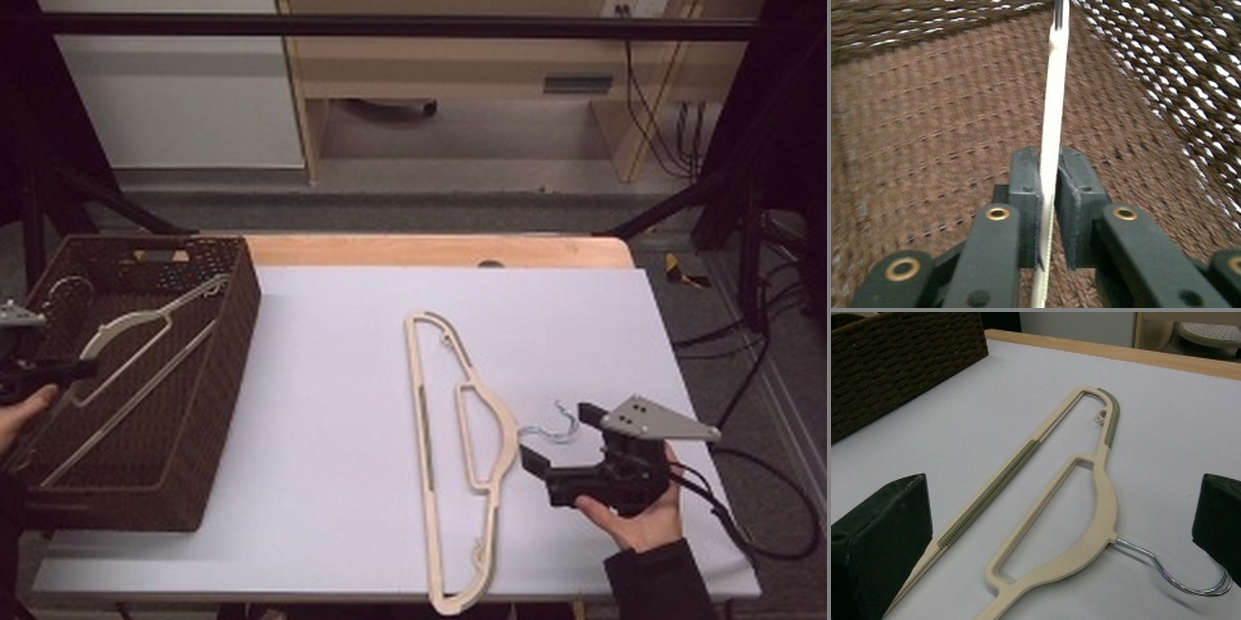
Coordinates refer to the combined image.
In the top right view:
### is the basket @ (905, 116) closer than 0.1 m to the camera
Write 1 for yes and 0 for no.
0

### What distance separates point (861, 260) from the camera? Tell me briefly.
Depth: 0.174 m.

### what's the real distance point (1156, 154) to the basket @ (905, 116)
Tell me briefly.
I'd say 0.209 m.

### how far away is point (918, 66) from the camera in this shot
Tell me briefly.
Approximately 0.249 m.

